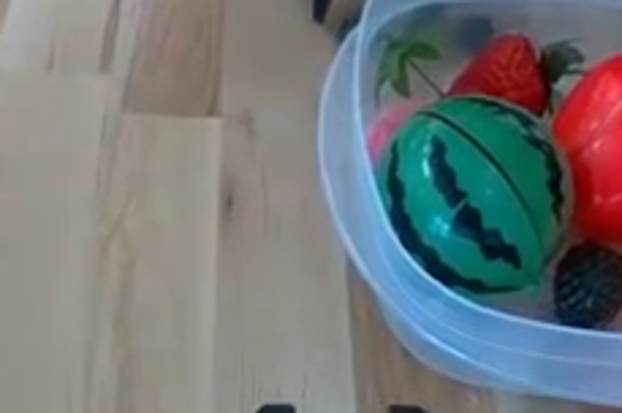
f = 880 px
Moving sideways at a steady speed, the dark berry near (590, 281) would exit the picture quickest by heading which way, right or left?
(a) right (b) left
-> (a) right
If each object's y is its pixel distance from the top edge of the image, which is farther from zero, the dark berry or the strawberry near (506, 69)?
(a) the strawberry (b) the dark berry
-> (b) the dark berry
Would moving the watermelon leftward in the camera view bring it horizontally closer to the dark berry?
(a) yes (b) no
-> (b) no
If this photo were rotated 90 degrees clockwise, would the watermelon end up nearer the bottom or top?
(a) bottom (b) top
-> (a) bottom
